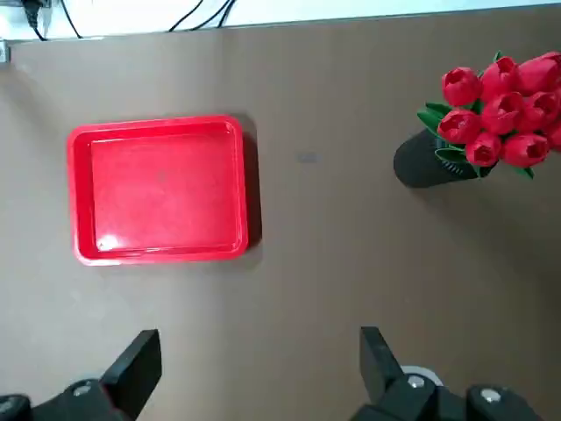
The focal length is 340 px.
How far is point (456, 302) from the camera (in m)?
0.633
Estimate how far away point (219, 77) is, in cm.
64.9
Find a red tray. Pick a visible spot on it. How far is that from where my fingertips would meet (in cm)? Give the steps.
Where the fingertips would meet: at (263, 331), depth ≈ 15.6 cm
Red tray: at (159, 188), depth ≈ 65.2 cm
Ahead = object depth - fingertip depth = 65.2 - 15.6 = 49.6 cm
Right of the fingertips ≈ -22.7 cm
Down from the fingertips ≈ -10.1 cm
Straight-line distance = sqrt(ahead^2 + right^2 + down^2) = sqrt(49.6^2 + (-22.7)^2 + (-10.1)^2) = 55.5 cm
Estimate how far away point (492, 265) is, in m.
0.630
